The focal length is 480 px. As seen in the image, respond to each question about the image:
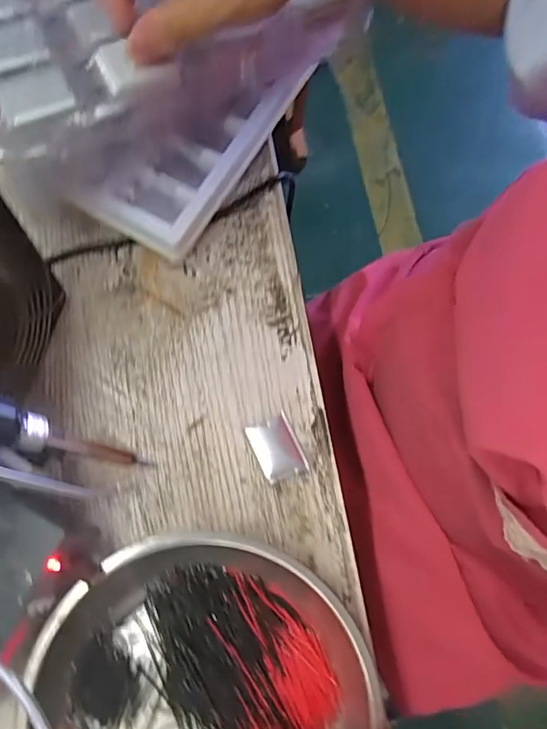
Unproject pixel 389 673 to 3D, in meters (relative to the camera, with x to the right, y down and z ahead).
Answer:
(0.083, 0.233, 0.340)

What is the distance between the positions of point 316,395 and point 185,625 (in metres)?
0.168

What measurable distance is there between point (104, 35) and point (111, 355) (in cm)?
18.2

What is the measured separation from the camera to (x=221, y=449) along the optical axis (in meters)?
0.312

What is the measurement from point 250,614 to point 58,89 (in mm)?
314

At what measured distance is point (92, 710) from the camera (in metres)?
0.245

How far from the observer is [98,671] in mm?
252

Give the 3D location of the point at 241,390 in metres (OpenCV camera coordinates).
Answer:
(-0.025, 0.023, 0.327)

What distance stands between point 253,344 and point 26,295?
0.147 meters

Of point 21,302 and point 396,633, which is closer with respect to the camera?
point 21,302

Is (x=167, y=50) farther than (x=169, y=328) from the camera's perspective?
No

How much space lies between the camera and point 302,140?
108.1cm

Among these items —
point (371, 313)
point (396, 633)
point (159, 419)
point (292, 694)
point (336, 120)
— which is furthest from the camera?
point (336, 120)

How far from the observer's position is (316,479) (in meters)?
0.312

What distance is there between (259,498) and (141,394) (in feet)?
0.345

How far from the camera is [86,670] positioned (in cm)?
25.0

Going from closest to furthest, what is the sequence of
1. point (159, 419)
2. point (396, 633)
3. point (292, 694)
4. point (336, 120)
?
1. point (292, 694)
2. point (159, 419)
3. point (396, 633)
4. point (336, 120)

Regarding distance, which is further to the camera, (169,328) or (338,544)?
(169,328)

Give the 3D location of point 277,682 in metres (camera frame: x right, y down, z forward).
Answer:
(0.001, 0.187, 0.258)

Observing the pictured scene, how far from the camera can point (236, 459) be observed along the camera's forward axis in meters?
0.311

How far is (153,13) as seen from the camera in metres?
0.268

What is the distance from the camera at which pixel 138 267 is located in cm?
35.1

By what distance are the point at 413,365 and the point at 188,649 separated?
10.51 inches
